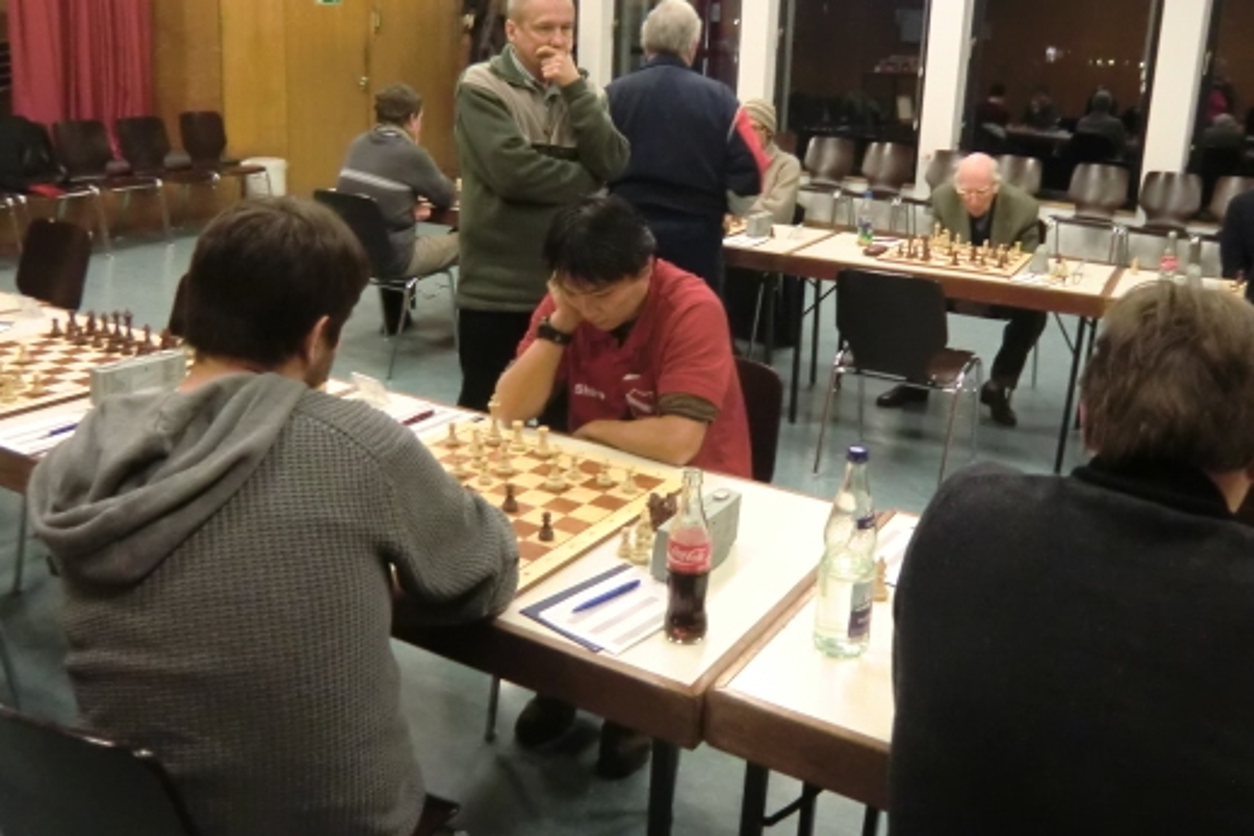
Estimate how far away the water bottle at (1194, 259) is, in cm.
419.4
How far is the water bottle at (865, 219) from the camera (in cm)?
480.0
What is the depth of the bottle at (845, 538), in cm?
143.7
